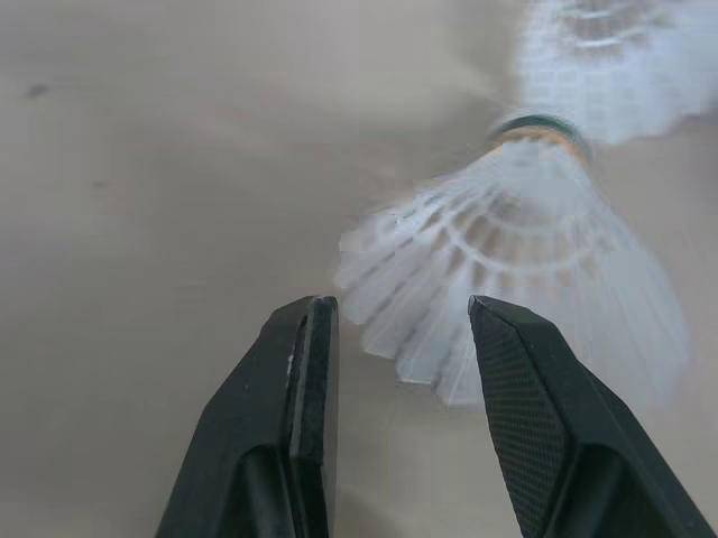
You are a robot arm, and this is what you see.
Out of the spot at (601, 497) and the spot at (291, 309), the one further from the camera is the spot at (291, 309).
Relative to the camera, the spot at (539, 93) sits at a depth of 138 mm.
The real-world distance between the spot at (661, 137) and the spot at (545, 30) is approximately 49 mm.
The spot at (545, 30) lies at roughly 142 mm from the camera.
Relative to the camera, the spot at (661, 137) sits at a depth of 134 mm.
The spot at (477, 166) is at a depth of 129 mm.
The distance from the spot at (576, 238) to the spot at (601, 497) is 80 mm.
